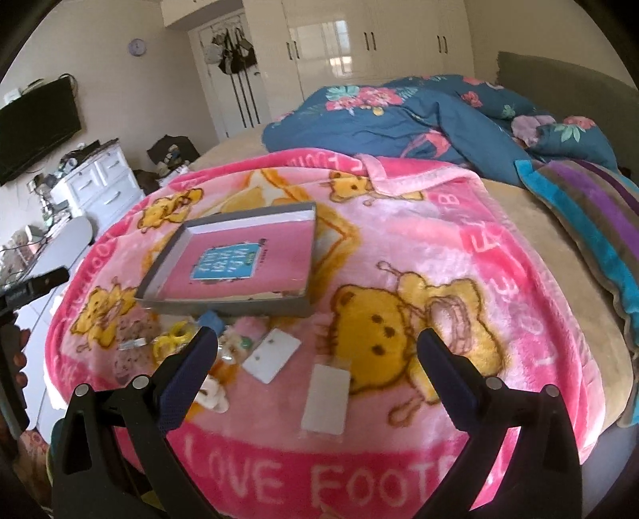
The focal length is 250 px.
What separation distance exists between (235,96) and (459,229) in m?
3.47

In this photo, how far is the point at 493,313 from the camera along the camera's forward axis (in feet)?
0.81

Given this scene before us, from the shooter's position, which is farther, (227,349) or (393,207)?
(393,207)

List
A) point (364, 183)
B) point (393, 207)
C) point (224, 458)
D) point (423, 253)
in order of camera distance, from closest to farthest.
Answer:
point (224, 458)
point (423, 253)
point (393, 207)
point (364, 183)

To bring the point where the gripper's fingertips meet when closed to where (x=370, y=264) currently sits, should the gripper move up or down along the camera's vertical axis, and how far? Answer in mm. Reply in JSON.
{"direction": "up", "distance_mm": 34}

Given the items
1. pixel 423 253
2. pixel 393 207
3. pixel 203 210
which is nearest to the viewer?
pixel 423 253

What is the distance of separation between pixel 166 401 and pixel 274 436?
18.4 cm

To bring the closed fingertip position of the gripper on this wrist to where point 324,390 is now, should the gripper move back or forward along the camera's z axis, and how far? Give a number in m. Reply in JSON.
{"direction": "forward", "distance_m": 0.085}

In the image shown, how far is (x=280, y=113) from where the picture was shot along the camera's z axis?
7.698 feet

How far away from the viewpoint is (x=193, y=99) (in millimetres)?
2357

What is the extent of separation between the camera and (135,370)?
9.91 inches

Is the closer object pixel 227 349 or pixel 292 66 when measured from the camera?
pixel 227 349

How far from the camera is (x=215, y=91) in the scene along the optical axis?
257.1cm

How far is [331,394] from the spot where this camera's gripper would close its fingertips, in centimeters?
12.4

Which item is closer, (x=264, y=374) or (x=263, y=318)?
(x=264, y=374)

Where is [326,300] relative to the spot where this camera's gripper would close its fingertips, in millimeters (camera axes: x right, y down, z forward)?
(11, 14, 198)

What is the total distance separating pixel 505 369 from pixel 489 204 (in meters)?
0.37

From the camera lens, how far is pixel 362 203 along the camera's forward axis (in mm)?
471

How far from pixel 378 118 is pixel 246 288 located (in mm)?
516

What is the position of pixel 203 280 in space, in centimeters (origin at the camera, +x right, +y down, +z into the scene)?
(-19.7, 3.1, 38.9)

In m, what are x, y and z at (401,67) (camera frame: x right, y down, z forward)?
(0.877, -2.046, 1.851)

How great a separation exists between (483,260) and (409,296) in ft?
0.47

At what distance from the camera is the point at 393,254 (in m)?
0.36

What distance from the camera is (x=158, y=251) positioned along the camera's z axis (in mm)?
485

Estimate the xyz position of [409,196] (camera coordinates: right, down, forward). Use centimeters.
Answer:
(19.5, -14.0, 47.9)

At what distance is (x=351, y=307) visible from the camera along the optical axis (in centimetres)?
30.5

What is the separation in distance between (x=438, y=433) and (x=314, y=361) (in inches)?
6.21
